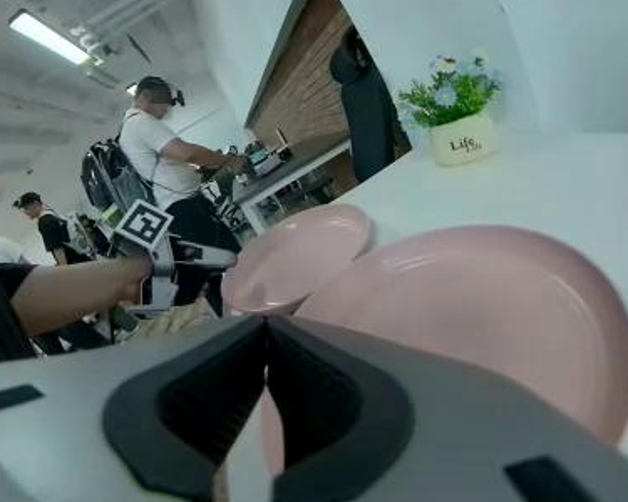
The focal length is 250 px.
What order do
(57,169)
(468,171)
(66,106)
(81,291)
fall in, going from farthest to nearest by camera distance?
1. (57,169)
2. (66,106)
3. (468,171)
4. (81,291)

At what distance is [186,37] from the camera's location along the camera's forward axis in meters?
2.645

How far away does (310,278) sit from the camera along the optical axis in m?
0.366

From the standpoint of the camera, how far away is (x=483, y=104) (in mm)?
341

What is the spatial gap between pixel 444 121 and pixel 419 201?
146mm

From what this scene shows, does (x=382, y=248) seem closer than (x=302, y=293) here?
Yes

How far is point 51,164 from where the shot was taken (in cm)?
315.2

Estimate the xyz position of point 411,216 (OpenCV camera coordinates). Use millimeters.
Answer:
(146, -48, 375)

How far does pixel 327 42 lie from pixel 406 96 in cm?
94.5

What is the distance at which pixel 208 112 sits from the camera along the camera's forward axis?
4.000 metres

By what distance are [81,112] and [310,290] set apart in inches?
213.98

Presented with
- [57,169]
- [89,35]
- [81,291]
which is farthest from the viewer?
[57,169]

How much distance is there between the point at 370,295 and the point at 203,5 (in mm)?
3102

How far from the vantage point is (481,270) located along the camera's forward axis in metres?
0.222

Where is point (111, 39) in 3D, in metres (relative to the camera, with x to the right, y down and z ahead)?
(-2.045, -2.095, 1.508)

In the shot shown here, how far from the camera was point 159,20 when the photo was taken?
1969mm

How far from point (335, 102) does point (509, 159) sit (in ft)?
4.015

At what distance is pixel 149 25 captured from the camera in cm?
194.5

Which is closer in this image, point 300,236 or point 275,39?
point 300,236

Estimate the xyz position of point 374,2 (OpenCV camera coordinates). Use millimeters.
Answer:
(171, -573, 428)

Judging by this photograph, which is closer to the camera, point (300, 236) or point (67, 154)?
point (300, 236)

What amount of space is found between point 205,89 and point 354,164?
4172mm

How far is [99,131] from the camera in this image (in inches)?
141.01
